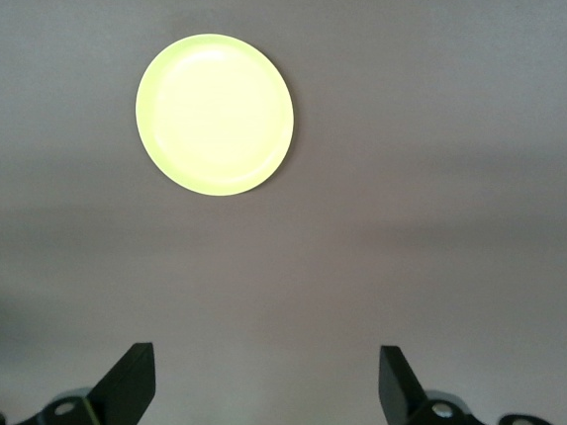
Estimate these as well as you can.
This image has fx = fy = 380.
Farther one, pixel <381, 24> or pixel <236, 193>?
pixel <236, 193>
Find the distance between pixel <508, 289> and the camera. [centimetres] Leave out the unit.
52.3
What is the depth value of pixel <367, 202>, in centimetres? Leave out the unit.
49.3
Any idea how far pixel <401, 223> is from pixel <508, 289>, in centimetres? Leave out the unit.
18.6
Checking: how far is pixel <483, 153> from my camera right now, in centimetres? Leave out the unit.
46.5
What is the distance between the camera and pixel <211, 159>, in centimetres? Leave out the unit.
48.3
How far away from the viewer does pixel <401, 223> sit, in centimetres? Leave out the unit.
50.0
